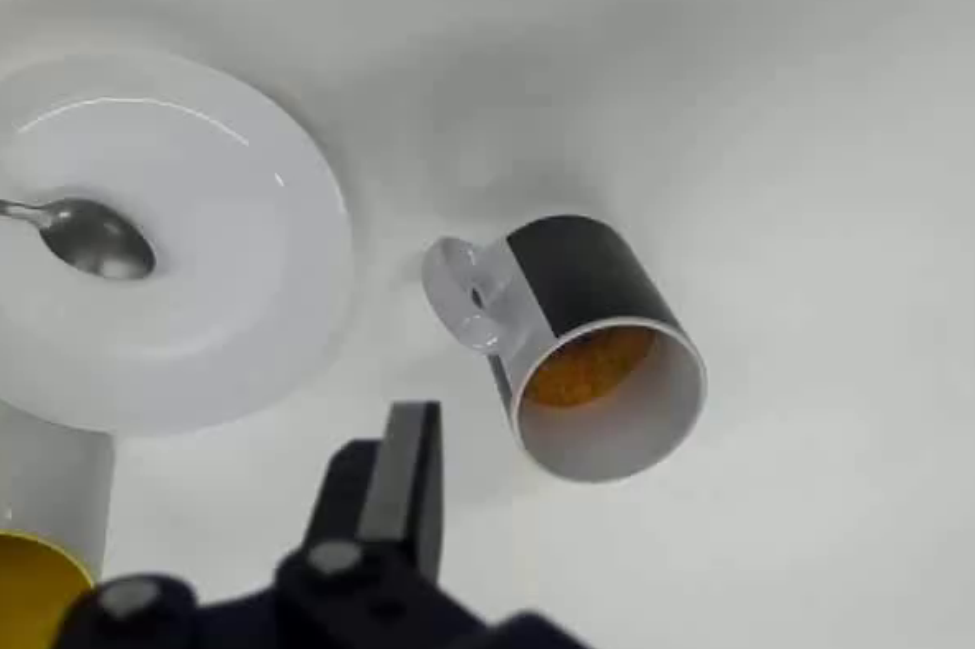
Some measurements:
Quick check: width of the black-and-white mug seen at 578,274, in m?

approximately 0.08 m

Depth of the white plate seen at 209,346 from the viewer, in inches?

approximately 21 in

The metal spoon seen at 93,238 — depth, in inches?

approximately 19 in

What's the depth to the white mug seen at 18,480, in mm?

approximately 483 mm

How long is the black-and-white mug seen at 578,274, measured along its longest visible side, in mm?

approximately 128 mm

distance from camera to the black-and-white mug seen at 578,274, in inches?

approximately 20 in

